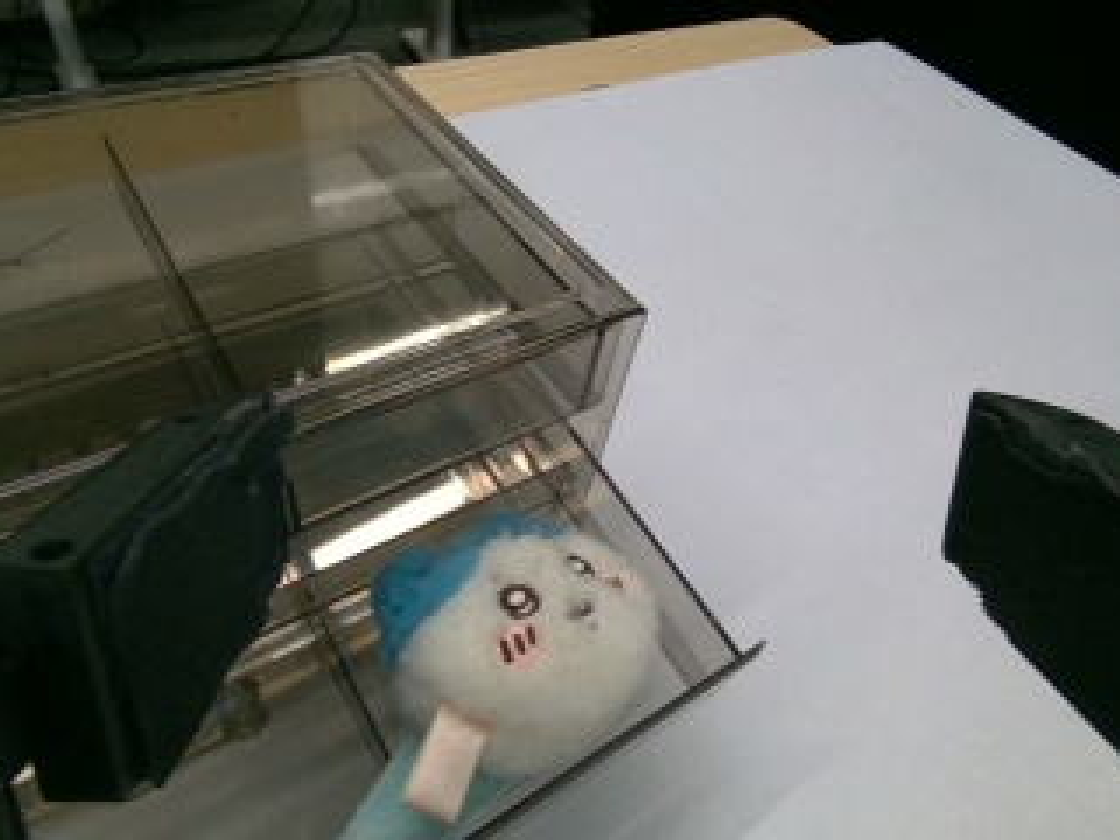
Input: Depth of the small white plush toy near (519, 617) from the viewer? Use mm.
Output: 150 mm
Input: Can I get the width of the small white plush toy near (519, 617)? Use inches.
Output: 2.2 in
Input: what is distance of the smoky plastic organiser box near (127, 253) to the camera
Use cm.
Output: 21.3 cm
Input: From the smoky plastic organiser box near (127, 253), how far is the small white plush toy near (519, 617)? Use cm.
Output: 15.6 cm
